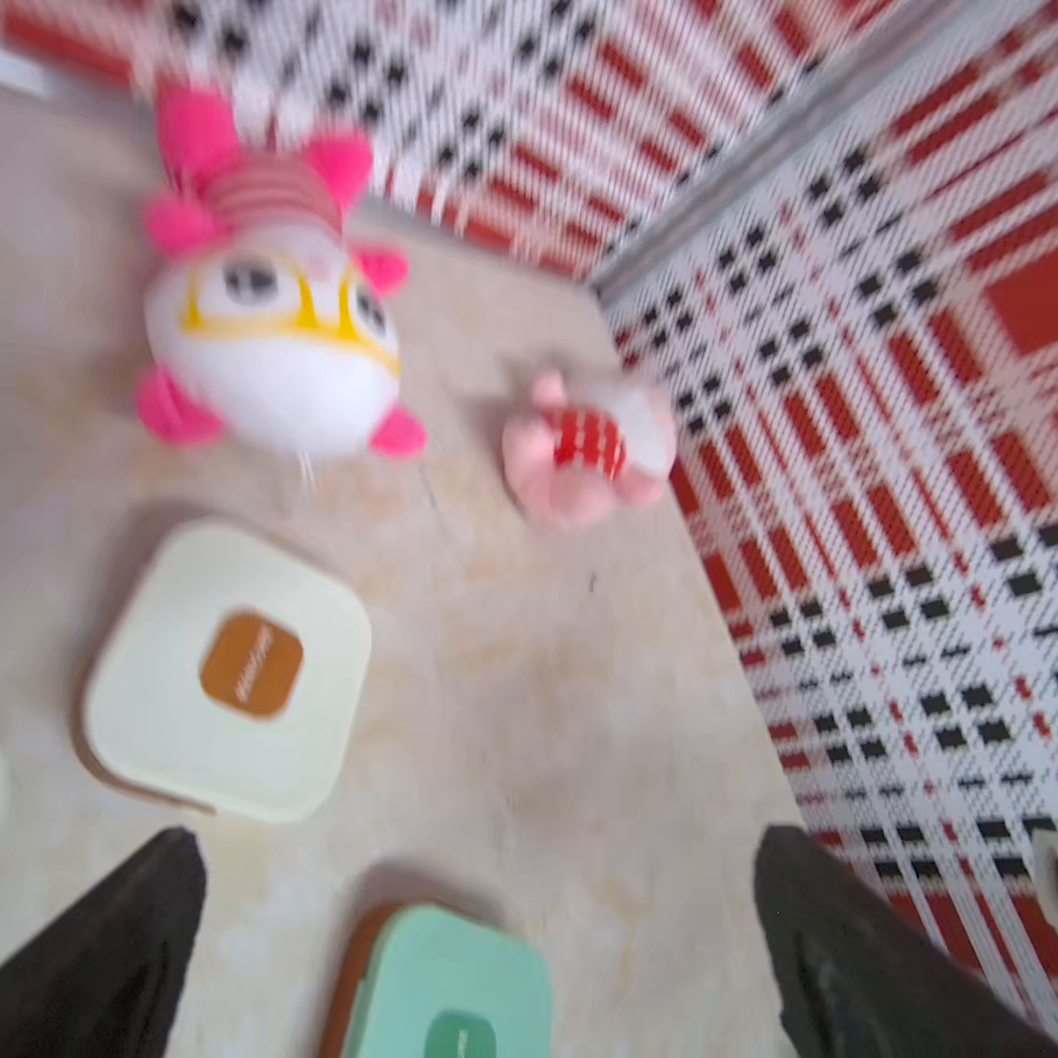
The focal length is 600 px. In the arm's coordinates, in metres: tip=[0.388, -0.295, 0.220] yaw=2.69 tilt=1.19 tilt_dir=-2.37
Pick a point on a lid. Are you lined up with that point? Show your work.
Lid: at (223, 696)
Going straight down, the gripper lands at: (137, 913)
Error right in the image ~ 0.005 m
Error up in the image ~ 0.070 m
Image right, in the arm's axes = (cos(yaw), sin(yaw)) = (cos(2.69), sin(2.69)) = (-0.900, 0.436)
Image up, in the arm's axes = (-sin(yaw), cos(yaw)) = (-0.436, -0.900)
Move = error right * image right + error up * image up = 0.005 * (-0.900, 0.436) + 0.070 * (-0.436, -0.900) = (-0.035, -0.061) m
New position = tip + move = (0.388, -0.295) + (-0.035, -0.061) = (0.353, -0.356) m
Length of the move = sqrt((-0.035)**2 + (-0.061)**2) = 0.070 m
Lined up (within 0.02 m)? 0.070 >= 0.02, so no
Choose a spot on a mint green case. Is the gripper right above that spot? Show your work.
Mint green case: at (452, 997)
Going straight down, the gripper lands at: (137, 913)
Error right in the image ~ 0.136 m
Error up in the image ~ -0.028 m
Image right, in the arm's axes = (cos(yaw), sin(yaw)) = (cos(2.69), sin(2.69)) = (-0.900, 0.436)
Image up, in the arm's axes = (-sin(yaw), cos(yaw)) = (-0.436, -0.900)
Move = error right * image right + error up * image up = 0.136 * (-0.900, 0.436) + (-0.028) * (-0.436, -0.900) = (-0.110, 0.084) m
New position = tip + move = (0.388, -0.295) + (-0.110, 0.084) = (0.278, -0.211) m
Length of the move = sqrt((-0.110)**2 + 0.084**2) = 0.138 m
Lined up (within 0.02 m)? 0.138 >= 0.02, so no
